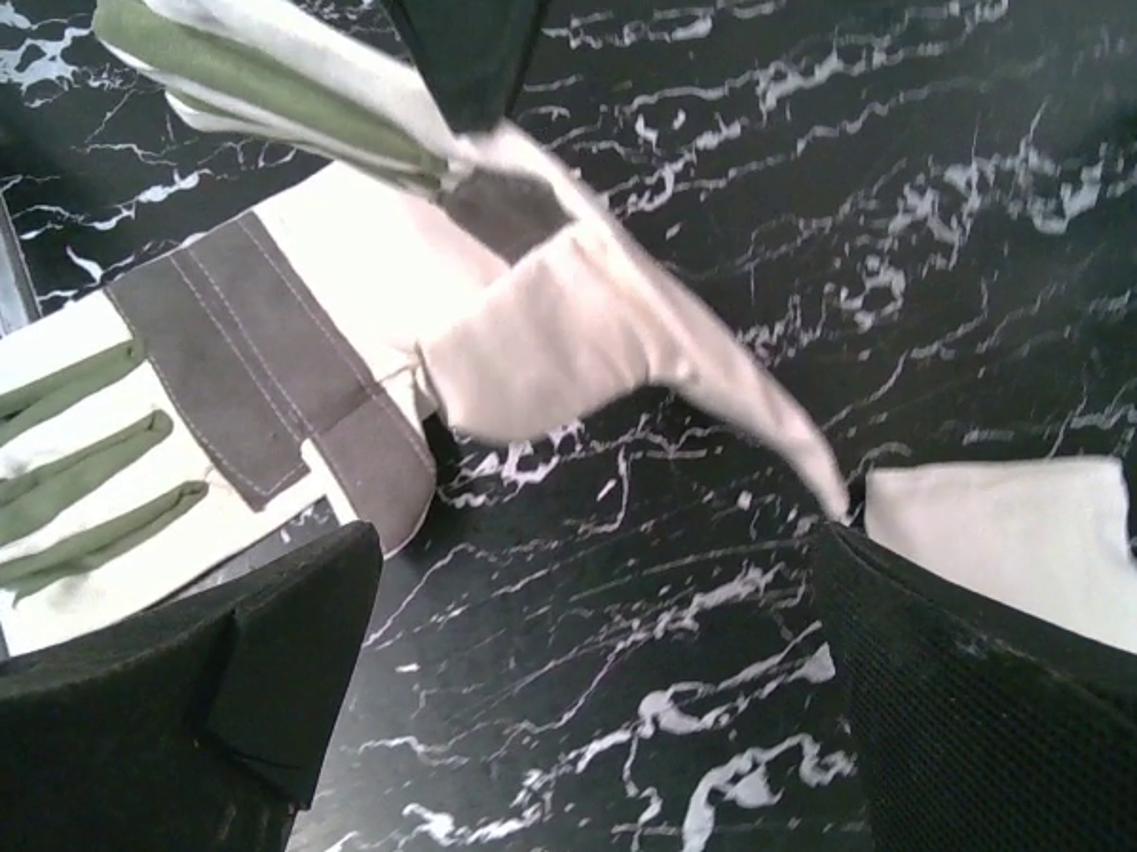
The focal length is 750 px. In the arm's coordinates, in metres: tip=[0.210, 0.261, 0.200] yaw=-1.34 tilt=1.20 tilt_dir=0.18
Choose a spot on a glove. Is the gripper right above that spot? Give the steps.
Glove: at (583, 323)
Where the gripper would land: (552, 624)
Gap right in the image ≈ -0.001 m
Gap up in the image ≈ 0.063 m
Image right, in the arm's axes = (cos(yaw), sin(yaw)) = (cos(-1.34), sin(-1.34)) = (0.229, -0.973)
Image up, in the arm's axes = (-sin(yaw), cos(yaw)) = (0.973, 0.229)
Move = gap right × image right + gap up × image up = -0.001 × (0.229, -0.973) + 0.063 × (0.973, 0.229) = (0.061, 0.015) m
Goal = tip + move = (0.210, 0.261) + (0.061, 0.015) = (0.271, 0.276) m
Length of the move = √(0.061² + 0.015²) = 0.063 m
Lined up (within 0.02 m)? 0.063 ≥ 0.02, so no
